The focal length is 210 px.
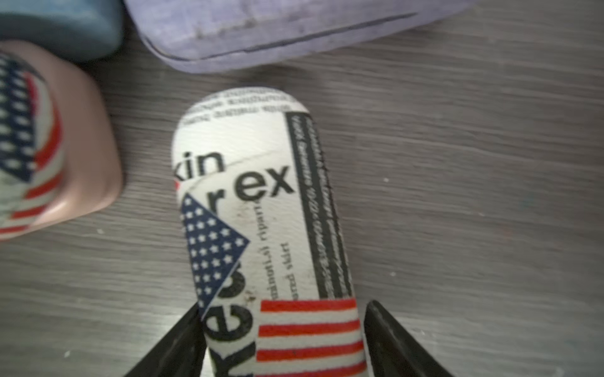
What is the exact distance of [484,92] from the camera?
0.11m

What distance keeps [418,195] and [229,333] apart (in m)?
0.11

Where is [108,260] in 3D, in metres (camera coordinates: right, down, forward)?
(-0.095, 0.034, 0.109)

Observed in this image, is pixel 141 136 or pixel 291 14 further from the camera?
pixel 141 136

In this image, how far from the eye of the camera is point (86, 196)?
3.40 inches

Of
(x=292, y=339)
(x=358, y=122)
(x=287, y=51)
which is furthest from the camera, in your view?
(x=358, y=122)

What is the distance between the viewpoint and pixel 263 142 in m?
0.07

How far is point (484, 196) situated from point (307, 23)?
0.391 ft

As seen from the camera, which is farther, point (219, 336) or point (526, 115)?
point (526, 115)

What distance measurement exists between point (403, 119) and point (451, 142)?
28mm

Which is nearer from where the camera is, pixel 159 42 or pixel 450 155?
pixel 159 42

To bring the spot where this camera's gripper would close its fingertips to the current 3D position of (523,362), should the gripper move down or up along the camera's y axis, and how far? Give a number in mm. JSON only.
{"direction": "down", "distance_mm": 34}

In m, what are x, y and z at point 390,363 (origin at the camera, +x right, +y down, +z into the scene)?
(0.036, 0.058, 0.075)

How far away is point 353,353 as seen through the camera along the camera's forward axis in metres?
0.07

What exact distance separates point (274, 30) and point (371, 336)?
0.12 metres

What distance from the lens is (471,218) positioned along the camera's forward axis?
0.11 m

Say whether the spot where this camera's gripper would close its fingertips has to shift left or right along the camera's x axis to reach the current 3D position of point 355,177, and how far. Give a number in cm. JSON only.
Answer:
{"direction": "right", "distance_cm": 3.3}

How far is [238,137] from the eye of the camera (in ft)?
0.24

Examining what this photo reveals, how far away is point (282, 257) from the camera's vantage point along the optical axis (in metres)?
0.07

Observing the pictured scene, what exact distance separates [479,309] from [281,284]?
0.12 meters

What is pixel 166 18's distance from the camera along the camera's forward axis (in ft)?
0.25

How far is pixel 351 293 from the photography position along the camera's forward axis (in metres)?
0.07

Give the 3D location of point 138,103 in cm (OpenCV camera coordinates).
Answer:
(-7.8, -4.1, 10.8)

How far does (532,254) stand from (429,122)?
0.09 m

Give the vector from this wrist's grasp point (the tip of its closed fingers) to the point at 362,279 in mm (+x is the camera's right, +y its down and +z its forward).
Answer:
(37, -7, 16)

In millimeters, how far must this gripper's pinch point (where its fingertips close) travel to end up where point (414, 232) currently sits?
73

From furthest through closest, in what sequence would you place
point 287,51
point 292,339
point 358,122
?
point 358,122 > point 287,51 > point 292,339
